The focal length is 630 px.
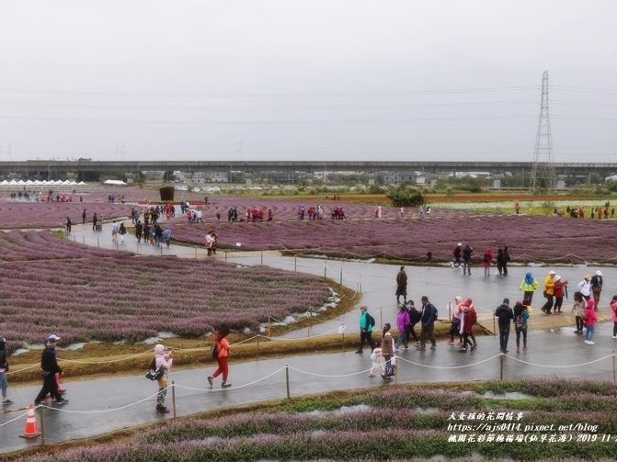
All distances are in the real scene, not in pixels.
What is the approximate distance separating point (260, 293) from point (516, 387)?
570 inches

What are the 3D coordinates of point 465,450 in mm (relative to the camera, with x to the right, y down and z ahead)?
(2997, 4190, 11884)

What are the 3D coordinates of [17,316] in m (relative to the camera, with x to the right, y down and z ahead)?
(-10.31, 3.03, 22.52)

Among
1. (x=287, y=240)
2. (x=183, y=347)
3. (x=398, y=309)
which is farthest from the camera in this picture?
(x=287, y=240)

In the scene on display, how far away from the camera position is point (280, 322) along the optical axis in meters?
23.0

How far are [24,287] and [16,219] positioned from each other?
41.4 m

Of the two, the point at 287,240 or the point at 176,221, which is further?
the point at 176,221

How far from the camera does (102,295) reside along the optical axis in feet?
87.1

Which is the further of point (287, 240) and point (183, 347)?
point (287, 240)

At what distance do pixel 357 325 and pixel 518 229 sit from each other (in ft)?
132

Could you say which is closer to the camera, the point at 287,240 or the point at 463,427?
the point at 463,427

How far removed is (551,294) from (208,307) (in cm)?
1353

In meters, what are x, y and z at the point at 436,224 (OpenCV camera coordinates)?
(12.93, -0.65, 63.06)

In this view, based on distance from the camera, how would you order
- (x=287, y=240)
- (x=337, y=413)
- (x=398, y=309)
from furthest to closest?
1. (x=287, y=240)
2. (x=398, y=309)
3. (x=337, y=413)

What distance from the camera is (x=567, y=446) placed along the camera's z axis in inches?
461

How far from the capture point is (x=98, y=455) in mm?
11287

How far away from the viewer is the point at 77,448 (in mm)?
11875

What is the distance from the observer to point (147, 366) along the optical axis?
17.9m

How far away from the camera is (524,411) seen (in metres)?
13.4

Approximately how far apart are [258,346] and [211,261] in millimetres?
17860

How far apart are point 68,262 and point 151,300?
471 inches

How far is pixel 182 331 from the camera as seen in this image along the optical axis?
2119 centimetres

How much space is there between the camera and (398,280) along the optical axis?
86.6 feet
